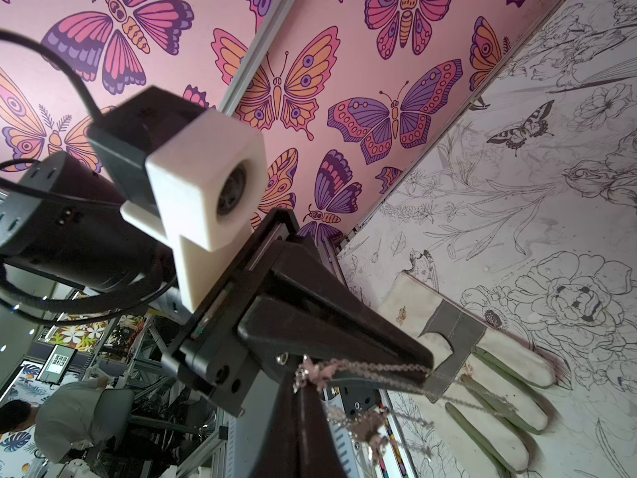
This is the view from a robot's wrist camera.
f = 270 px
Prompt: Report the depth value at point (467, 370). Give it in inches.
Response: 14.1 inches

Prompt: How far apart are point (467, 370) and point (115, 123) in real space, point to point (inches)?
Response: 16.5 inches

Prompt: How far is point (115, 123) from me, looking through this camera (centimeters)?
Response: 7.4 centimeters

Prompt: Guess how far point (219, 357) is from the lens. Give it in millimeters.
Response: 111 millimeters

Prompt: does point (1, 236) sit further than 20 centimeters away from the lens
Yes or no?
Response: no

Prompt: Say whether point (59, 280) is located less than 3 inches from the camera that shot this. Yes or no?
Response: no

